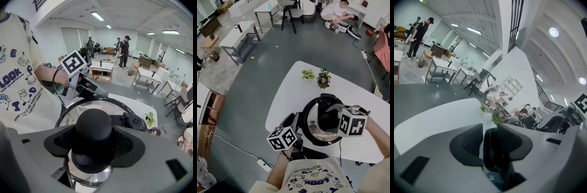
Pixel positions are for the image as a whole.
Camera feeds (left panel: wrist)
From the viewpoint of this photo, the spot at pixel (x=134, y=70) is 243.5 cm away.
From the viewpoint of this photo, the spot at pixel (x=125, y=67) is 292.3 cm away.
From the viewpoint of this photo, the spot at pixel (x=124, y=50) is 212.3 cm away.
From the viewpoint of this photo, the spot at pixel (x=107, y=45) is 446.1 cm away.
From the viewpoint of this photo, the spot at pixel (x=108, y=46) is 449.0 cm away.
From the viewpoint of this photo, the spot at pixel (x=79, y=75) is 17.5 cm away.
